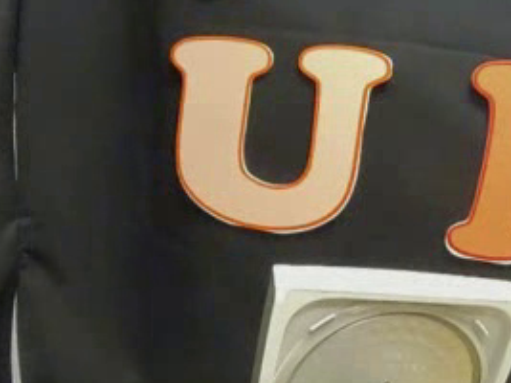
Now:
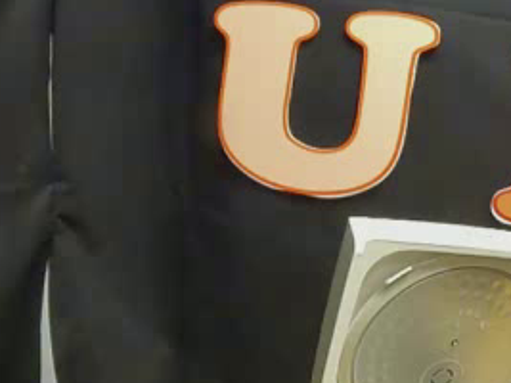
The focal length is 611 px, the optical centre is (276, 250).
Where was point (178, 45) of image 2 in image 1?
[140, 77]
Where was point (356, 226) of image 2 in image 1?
[279, 275]
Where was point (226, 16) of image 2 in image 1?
[182, 51]
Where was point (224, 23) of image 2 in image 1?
[180, 59]
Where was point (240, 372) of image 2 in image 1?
out of view
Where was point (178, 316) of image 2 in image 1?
[143, 346]
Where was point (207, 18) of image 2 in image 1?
[164, 53]
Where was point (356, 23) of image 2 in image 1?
[309, 58]
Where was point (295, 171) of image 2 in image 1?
[251, 206]
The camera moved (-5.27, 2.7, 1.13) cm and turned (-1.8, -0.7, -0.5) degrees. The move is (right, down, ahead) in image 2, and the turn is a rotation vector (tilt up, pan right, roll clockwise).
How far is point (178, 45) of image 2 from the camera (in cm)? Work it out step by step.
In image 1: (140, 77)
Lens distortion: too large to triangulate
Depth ~ 89.9 cm
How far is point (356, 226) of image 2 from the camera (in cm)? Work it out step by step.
In image 1: (279, 275)
Lens distortion: small
Without the rotation = (279, 275) rotated by (1.8, 0.7, 0.5) degrees = (286, 256)
Parallax in x = 286 - 356 = -70 px
Pixels from centre = 286 - 276 = 10 px
Depth = (focal length * move right - pixels from centre * move ahead) / parallax = (611 * (-5.27) - 10 * 1.13) / (-70) = (-3219.97 - 11.3) / (-70) = -3231.27 / (-70) = 46.2 cm
